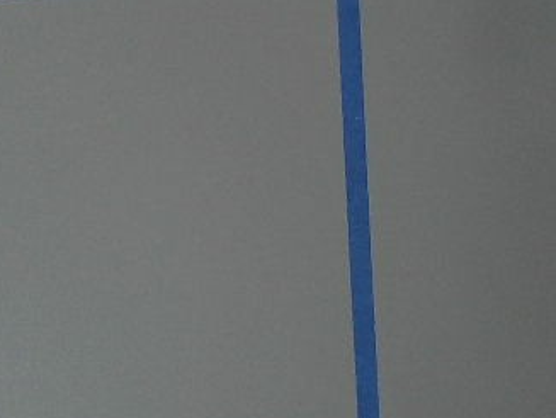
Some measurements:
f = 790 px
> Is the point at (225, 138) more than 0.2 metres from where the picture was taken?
Yes.
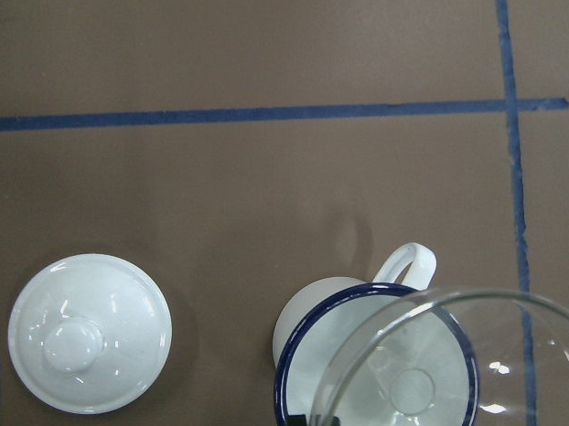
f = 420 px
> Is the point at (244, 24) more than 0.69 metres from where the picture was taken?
No.
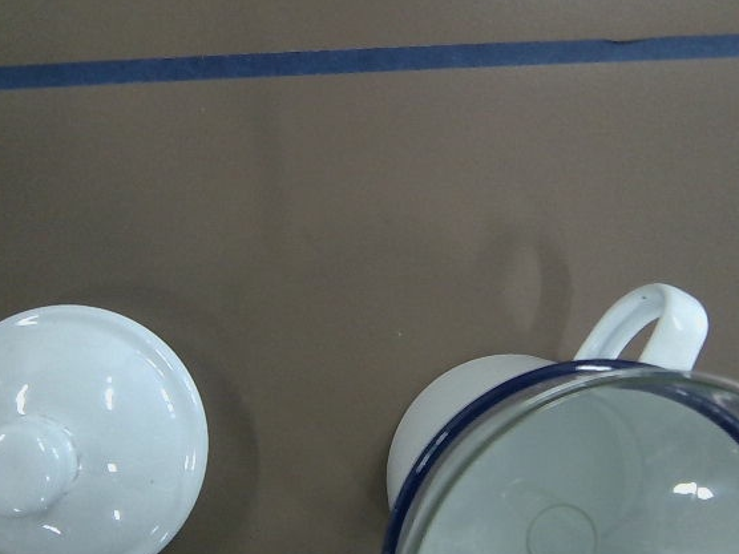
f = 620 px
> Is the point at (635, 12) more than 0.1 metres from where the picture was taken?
Yes.
